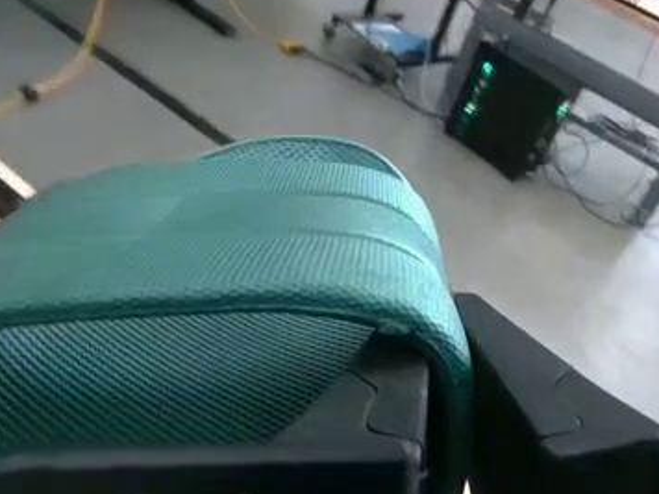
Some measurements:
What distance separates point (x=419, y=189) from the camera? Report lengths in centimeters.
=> It's about 243.7 centimeters away.
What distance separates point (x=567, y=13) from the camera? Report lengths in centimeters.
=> It's about 295.3 centimeters away.
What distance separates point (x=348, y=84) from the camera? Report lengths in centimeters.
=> It's about 296.7 centimeters away.
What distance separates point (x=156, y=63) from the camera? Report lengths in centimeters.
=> It's about 257.9 centimeters away.
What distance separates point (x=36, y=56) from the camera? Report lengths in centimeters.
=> It's about 237.6 centimeters away.
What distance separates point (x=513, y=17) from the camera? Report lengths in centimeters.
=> It's about 283.1 centimeters away.
